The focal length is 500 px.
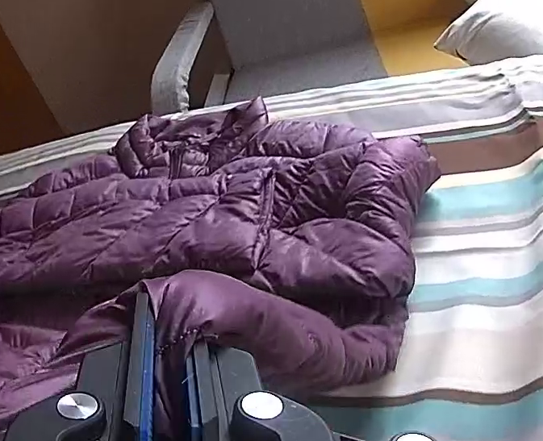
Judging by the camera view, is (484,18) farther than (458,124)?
Yes

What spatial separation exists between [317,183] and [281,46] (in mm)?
932

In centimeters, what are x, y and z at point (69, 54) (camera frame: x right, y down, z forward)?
(-78.0, -65.9, 175.3)

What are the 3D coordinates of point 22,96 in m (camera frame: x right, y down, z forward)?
(-1.006, -0.508, 1.787)

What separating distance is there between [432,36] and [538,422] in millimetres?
994

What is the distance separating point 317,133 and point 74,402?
40.7cm

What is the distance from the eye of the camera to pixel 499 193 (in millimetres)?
409

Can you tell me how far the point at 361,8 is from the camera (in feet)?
3.80

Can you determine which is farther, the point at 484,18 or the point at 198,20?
the point at 198,20

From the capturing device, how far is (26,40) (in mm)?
1723

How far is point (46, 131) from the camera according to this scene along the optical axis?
1922 mm

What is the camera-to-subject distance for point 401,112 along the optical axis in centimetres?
54.2

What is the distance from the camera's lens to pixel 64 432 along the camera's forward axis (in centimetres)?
7.1

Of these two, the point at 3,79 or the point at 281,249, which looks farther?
the point at 3,79

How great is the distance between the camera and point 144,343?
0.338ft

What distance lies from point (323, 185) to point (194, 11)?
0.96 meters

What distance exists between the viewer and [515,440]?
0.814 ft

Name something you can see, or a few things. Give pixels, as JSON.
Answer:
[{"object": "jacket", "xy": [206, 205]}]
